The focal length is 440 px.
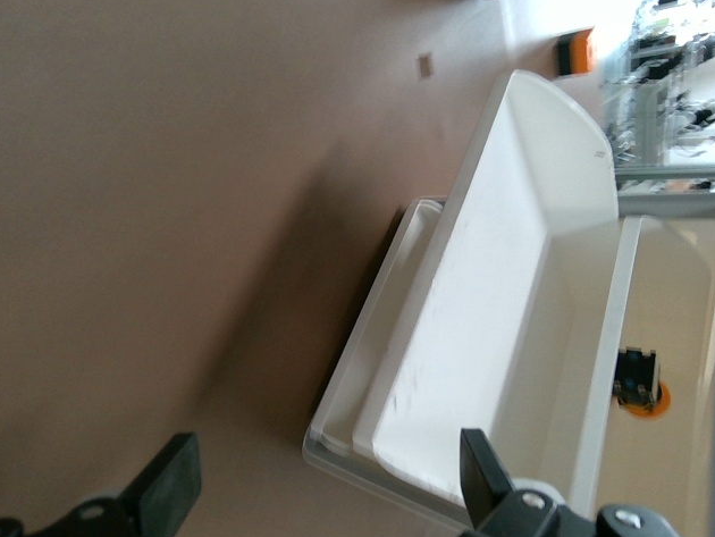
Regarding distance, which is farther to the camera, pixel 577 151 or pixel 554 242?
pixel 554 242

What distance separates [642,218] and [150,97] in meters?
0.370

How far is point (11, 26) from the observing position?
20.0 cm

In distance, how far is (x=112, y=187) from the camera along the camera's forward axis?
23.8 centimetres

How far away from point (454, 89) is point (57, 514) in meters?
0.565

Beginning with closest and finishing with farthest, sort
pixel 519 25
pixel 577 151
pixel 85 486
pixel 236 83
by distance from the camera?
pixel 85 486
pixel 236 83
pixel 577 151
pixel 519 25

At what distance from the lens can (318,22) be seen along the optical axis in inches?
14.10

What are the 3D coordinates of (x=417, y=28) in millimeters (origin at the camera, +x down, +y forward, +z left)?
(-262, 481, -65)

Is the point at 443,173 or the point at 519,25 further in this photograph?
the point at 519,25

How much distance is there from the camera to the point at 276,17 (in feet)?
1.060

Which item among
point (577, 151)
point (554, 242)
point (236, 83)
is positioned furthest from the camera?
point (554, 242)

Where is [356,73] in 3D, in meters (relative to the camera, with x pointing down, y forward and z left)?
(-0.178, 0.401, 0.001)

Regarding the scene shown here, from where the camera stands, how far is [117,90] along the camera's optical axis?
0.237 meters

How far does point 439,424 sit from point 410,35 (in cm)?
39.7

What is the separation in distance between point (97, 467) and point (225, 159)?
19.8cm

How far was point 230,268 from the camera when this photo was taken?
0.304m

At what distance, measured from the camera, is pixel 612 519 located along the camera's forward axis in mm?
95

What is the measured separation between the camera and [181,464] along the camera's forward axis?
0.439 ft

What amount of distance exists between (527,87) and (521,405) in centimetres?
24.1

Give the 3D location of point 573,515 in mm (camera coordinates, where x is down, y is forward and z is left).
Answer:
(60, 104, -52)

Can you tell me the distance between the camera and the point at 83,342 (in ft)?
0.756

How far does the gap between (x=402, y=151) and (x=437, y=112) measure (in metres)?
0.095

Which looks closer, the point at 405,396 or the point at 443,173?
the point at 405,396
